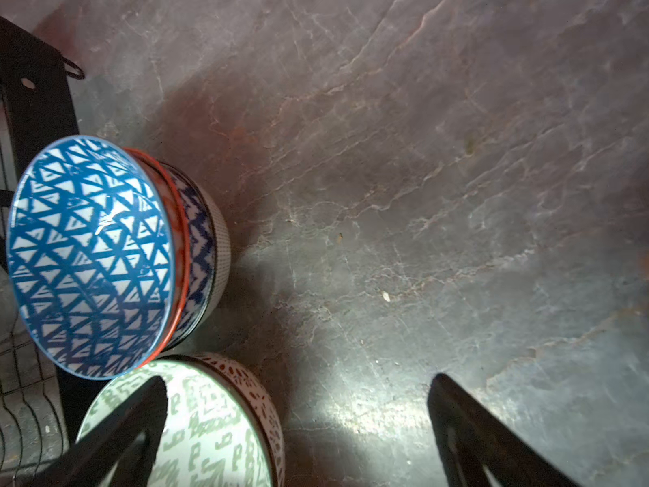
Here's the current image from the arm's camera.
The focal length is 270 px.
The actual distance between the spot at 344,444 and the spot at 172,173 is close to 19.3 centimeters.
Depth comparison of the spot at 172,173 and the spot at 435,262: the farther is the spot at 435,262.
Measured from the camera, the closer of the spot at 205,266 and the spot at 316,152 is the spot at 205,266.
From the lens, the spot at 123,91 is about 23.6 centimeters away.
In camera coordinates, the spot at 344,444 has a depth of 18.9 centimeters.
Measured from the camera, the spot at 508,140 is 16.7 centimeters away.
The Euclidean distance from the spot at 123,91 to the spot at 435,262 measures 30.1 centimeters.
